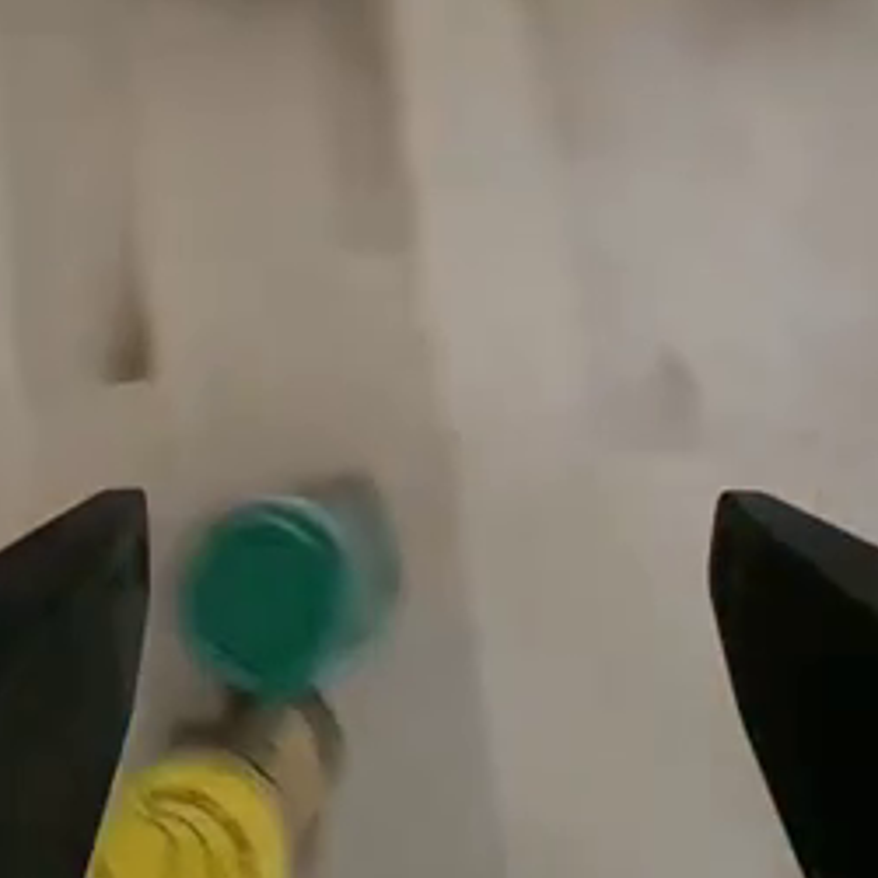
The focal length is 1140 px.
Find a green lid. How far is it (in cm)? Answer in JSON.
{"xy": [267, 575], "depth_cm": 26.5}
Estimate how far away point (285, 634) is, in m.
0.262
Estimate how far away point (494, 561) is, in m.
0.359
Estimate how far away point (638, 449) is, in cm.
35.5
